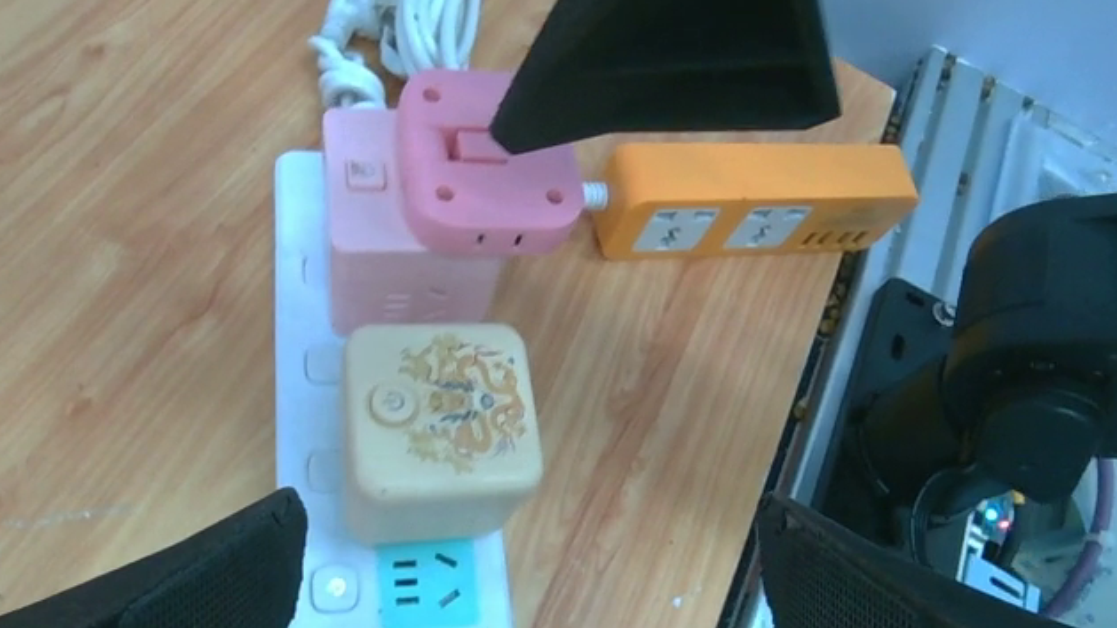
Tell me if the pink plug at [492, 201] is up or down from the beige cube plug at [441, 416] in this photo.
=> up
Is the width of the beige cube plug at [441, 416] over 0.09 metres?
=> No
